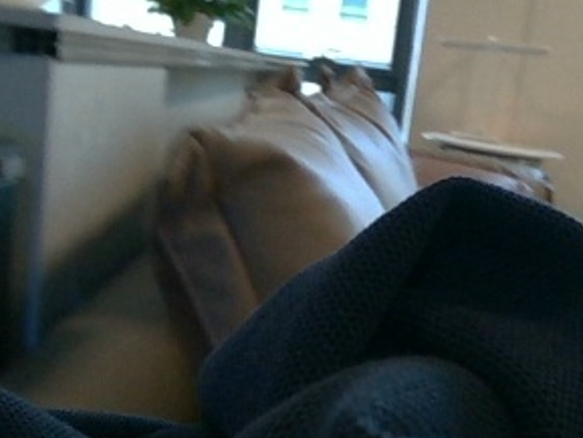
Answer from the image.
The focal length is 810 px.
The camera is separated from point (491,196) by eighty-nine millimetres.
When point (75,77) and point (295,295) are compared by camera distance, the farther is point (75,77).
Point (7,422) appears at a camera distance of ninety-two millimetres.
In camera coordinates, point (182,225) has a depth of five hundred forty-one millimetres.
